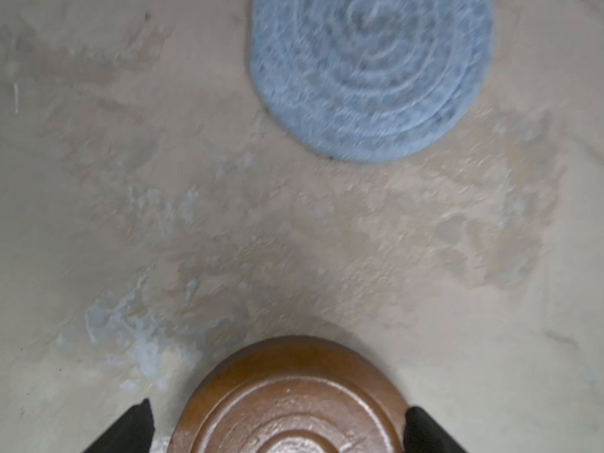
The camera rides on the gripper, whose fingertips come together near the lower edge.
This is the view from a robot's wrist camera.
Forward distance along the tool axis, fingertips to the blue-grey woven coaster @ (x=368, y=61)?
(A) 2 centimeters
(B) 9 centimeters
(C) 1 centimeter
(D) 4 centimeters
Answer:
(B)
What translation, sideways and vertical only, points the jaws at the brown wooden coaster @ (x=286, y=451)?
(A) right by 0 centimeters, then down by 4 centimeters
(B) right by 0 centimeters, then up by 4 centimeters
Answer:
(A)
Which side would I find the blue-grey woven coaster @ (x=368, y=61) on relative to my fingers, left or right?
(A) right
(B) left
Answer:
(A)
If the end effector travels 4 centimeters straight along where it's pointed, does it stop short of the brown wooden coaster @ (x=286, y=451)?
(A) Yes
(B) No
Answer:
(B)
